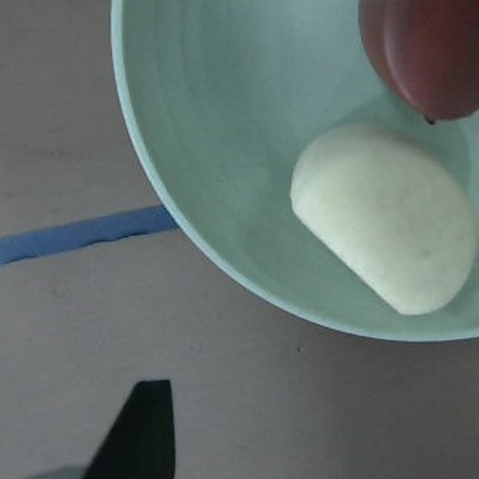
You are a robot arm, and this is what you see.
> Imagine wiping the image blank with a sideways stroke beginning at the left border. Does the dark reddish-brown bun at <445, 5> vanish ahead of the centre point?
No
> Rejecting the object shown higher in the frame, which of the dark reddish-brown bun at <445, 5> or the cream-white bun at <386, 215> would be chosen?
The cream-white bun
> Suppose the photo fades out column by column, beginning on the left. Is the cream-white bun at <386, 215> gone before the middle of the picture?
No
